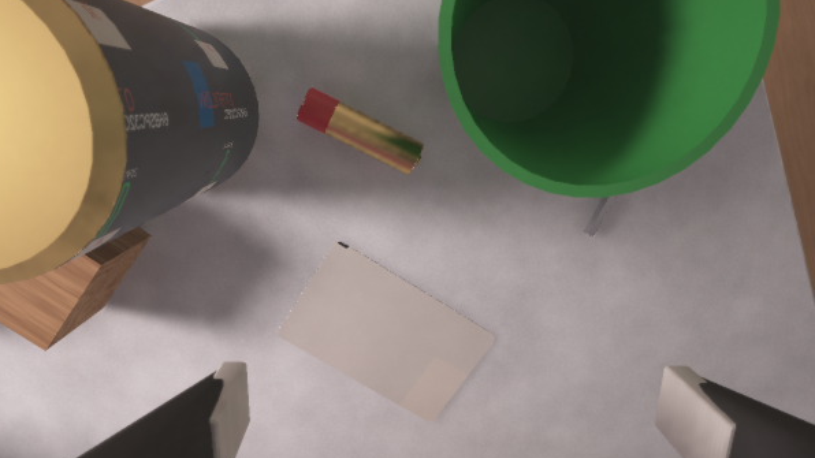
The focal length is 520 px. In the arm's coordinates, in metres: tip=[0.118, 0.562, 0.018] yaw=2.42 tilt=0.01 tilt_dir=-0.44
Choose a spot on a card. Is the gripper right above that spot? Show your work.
Card: at (384, 332)
Going straight down, the gripper lands at: (421, 259)
Gap right in the image ≈ -0.016 m
Gap up in the image ≈ -0.035 m
Image right, in the arm's axes = (cos(yaw), sin(yaw)) = (cos(2.42), sin(2.42)) = (-0.751, 0.661)
Image up, in the arm's axes = (-sin(yaw), cos(yaw)) = (-0.661, -0.751)
Move = gap right * image right + gap up * image up = -0.016 * (-0.751, 0.661) + (-0.035) * (-0.661, -0.751) = (0.035, 0.016) m
Target = tip + move = (0.118, 0.562) + (0.035, 0.016) = (0.153, 0.578) m
Distance to move = sqrt(0.035^2 + 0.016^2) = 0.038 m
Lined up (within 0.02 m)? 0.038 >= 0.02, so no
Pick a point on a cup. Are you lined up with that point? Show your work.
Cup: at (602, 81)
Going straight down, the gripper lands at: (421, 259)
Gap right in the image ≈ 0.059 m
Gap up in the image ≈ 0.074 m
Image right, in the arm's axes = (cos(yaw), sin(yaw)) = (cos(2.42), sin(2.42)) = (-0.751, 0.661)
Image up, in the arm's axes = (-sin(yaw), cos(yaw)) = (-0.661, -0.751)
Move = gap right * image right + gap up * image up = 0.059 * (-0.751, 0.661) + 0.074 * (-0.661, -0.751) = (-0.093, -0.017) m
Target = tip + move = (0.118, 0.562) + (-0.093, -0.017) = (0.025, 0.545) m
Distance to move = sqrt((-0.093)^2 + (-0.017)^2) = 0.095 m
Lined up (within 0.02 m)? 0.095 >= 0.02, so no
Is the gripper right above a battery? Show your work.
Battery: at (360, 131)
Going straight down, the gripper lands at: (421, 259)
Gap right in the image ≈ -0.026 m
Gap up in the image ≈ 0.056 m
Image right, in the arm's axes = (cos(yaw), sin(yaw)) = (cos(2.42), sin(2.42)) = (-0.751, 0.661)
Image up, in the arm's axes = (-sin(yaw), cos(yaw)) = (-0.661, -0.751)
Move = gap right * image right + gap up * image up = -0.026 * (-0.751, 0.661) + 0.056 * (-0.661, -0.751) = (-0.017, -0.059) m
Target = tip + move = (0.118, 0.562) + (-0.017, -0.059) = (0.101, 0.503) m
Distance to move = sqrt((-0.017)^2 + (-0.059)^2) = 0.061 m
Lined up (within 0.02 m)? 0.061 >= 0.02, so no
